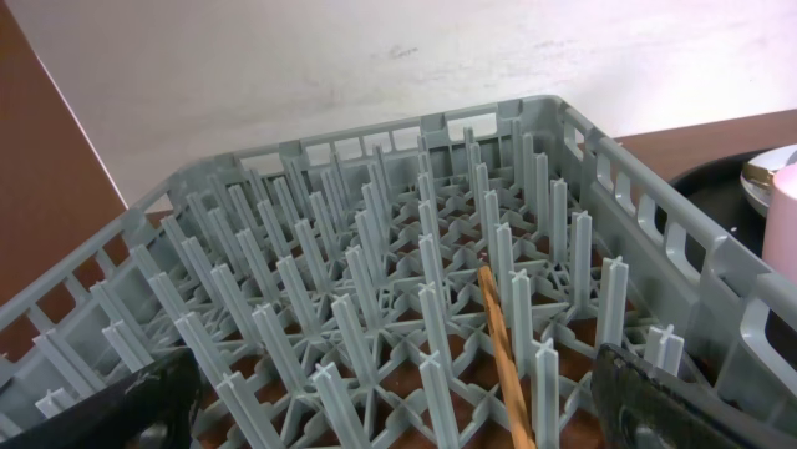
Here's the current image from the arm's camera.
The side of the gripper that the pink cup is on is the right.
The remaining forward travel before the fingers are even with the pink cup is 163 millimeters.
